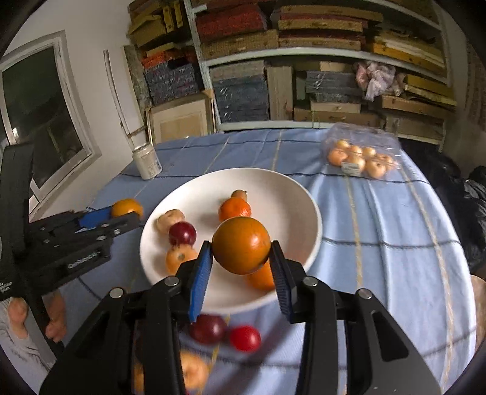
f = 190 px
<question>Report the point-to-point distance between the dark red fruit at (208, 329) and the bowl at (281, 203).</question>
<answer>216 millimeters</answer>
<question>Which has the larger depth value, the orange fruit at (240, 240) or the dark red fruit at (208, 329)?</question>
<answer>the dark red fruit</answer>
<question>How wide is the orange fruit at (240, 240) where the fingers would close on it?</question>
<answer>37 millimeters</answer>
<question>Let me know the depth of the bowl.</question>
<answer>299 millimeters</answer>
